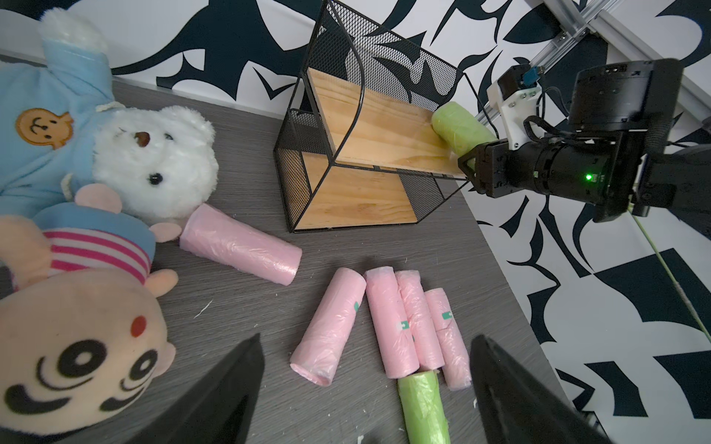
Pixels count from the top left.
### With respect to the gripper, is the lone pink roll seen at <240, 244> located on the left or on the right?
left

### The gripper needs to line up with the bear seen at <154, 154>; what side-to-side move does that take? [millimeters] No need to be exact.
left 206 mm

### If I'm looking through this camera, how far away is the bear seen at <154, 154>? [millimeters] No need to be exact.
246 mm

